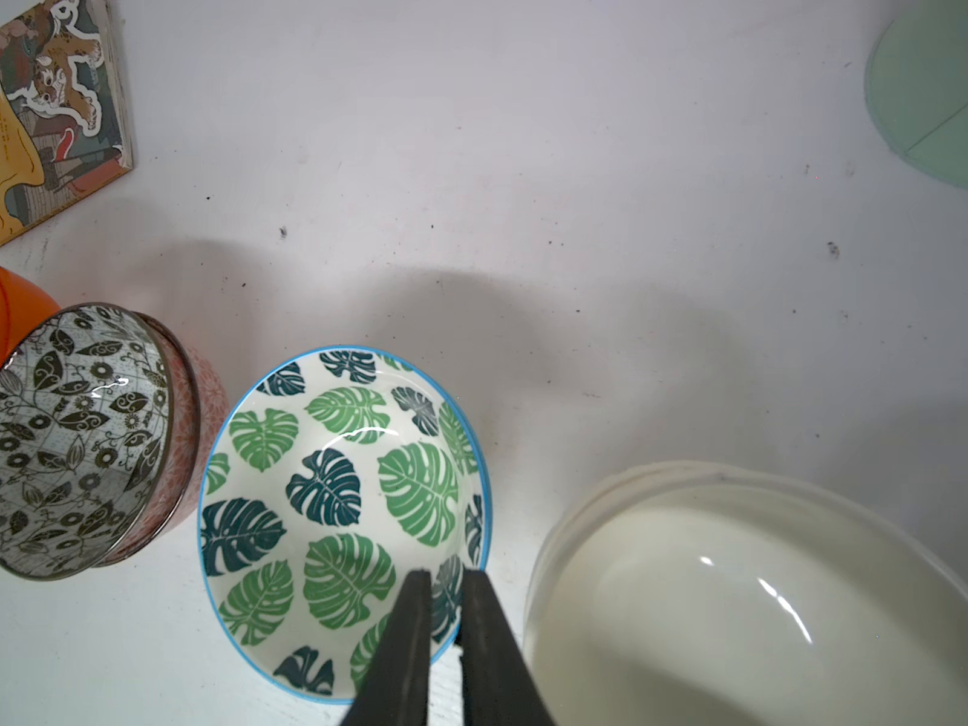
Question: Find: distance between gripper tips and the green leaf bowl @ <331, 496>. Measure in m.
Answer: 0.12

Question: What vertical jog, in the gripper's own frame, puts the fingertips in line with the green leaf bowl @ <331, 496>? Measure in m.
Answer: down by 0.06

